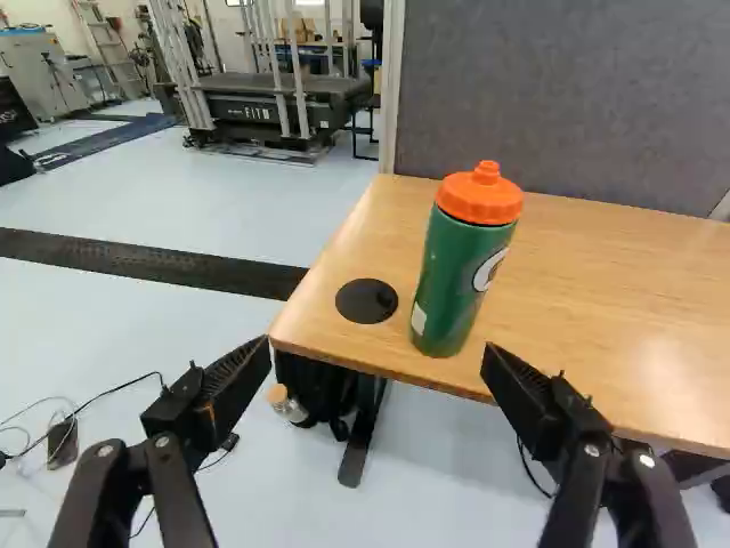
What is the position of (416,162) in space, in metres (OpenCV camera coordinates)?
(0.108, -0.328, 0.723)

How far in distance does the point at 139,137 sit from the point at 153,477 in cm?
519.0

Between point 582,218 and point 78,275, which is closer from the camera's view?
point 582,218

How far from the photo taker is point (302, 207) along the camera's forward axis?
2062 mm

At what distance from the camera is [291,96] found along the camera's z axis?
2283mm

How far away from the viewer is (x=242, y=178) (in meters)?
2.49

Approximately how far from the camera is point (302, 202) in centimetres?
212.0

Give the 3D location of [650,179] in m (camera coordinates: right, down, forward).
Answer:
(0.634, -0.246, 0.614)

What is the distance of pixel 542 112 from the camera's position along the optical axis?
588 mm

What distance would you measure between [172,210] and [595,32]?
246.4 centimetres

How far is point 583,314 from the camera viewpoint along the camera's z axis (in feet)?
1.22

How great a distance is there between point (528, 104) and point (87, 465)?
80.0 centimetres

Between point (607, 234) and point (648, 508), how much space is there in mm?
594

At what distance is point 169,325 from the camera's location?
120.0 centimetres

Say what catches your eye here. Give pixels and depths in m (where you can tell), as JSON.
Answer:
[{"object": "bottle", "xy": [460, 280], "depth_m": 0.232}, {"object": "black round cable cover", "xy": [367, 301]}]

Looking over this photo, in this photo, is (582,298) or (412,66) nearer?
(582,298)

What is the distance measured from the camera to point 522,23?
19.85 inches

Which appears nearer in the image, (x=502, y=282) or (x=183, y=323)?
(x=502, y=282)
